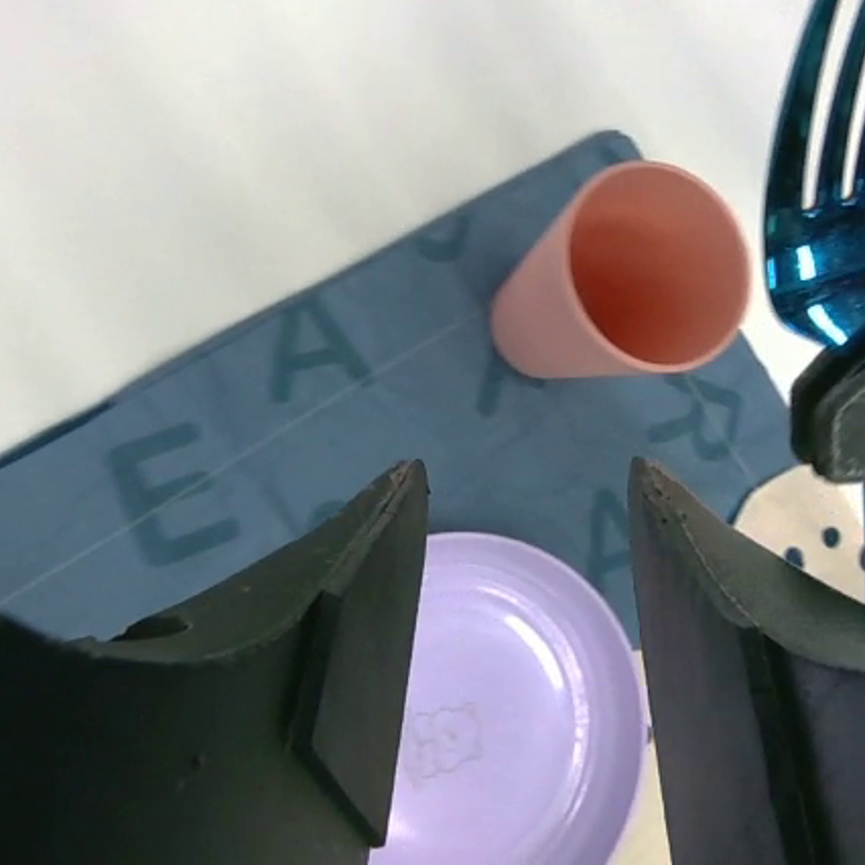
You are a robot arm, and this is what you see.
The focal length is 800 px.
From the camera's view, which way would the blue fork at pixel 841,250 have to be slid to move it toward the gripper, right or left?
Answer: Left.
If I crop the image to keep only what lies right of the gripper, will the blue fork at pixel 841,250 still be in the crop?
Answer: Yes.
